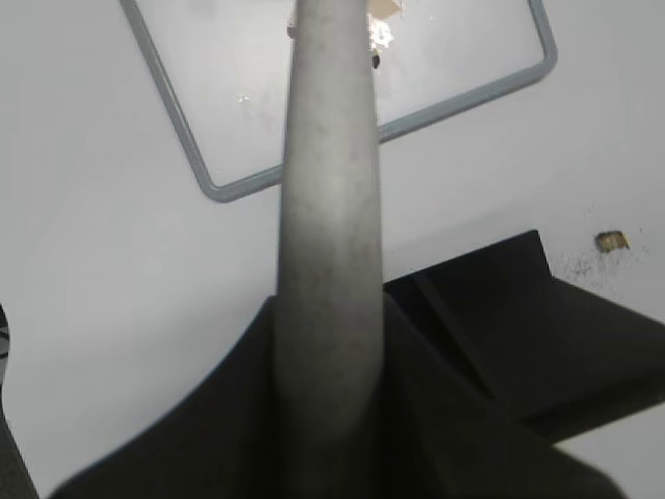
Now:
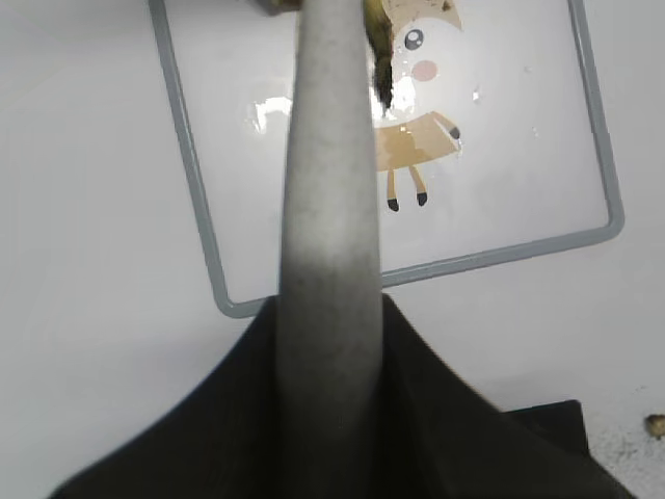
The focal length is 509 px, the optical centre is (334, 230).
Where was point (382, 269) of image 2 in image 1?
hidden
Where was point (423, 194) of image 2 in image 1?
[376, 57]
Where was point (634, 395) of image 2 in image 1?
[584, 218]
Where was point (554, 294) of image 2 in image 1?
[505, 138]
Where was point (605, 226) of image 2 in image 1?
[541, 61]
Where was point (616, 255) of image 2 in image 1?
[556, 93]
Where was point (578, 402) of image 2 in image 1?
[536, 231]
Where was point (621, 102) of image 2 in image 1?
out of view
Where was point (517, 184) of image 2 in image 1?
[461, 36]
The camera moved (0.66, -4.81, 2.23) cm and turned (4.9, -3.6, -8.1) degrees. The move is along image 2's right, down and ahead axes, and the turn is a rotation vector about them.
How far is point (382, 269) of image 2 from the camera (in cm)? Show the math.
Same point in image 1: hidden, so can't triangulate
Estimated depth ~ 27.7 cm
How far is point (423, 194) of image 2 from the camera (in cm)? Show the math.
Same point in image 1: (376, 57)
Lens distortion: small
With the camera's turn undone = (376, 57) rotated by (-4.9, 3.6, 8.1) degrees = (428, 113)
Shift in y = 113 - 194 = -81 px
Pixels from centre = 113 - 230 = -117 px
Depth = (focal length * move down - pixels from centre * move ahead) / shift = (509 * (-4.81) - (-117) * 2.23) / (-81) = (-2448.29 - (-260.91)) / (-81) = -2187.38 / (-81) = 27.0 cm
